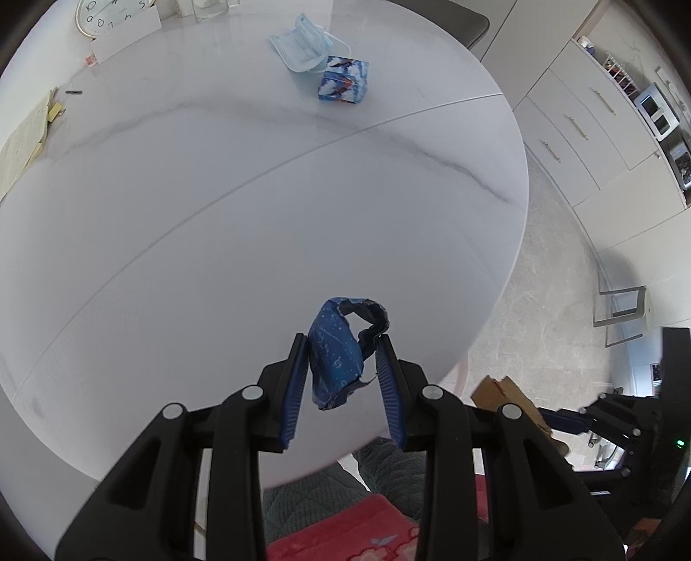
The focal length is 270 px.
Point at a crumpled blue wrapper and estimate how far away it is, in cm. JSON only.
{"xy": [337, 358], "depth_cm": 9.8}
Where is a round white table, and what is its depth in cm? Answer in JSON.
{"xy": [216, 207], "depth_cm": 21.4}
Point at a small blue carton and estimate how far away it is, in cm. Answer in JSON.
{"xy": [343, 81], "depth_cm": 21.9}
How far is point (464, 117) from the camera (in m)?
0.292
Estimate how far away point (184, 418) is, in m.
0.062
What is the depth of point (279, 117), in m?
0.248
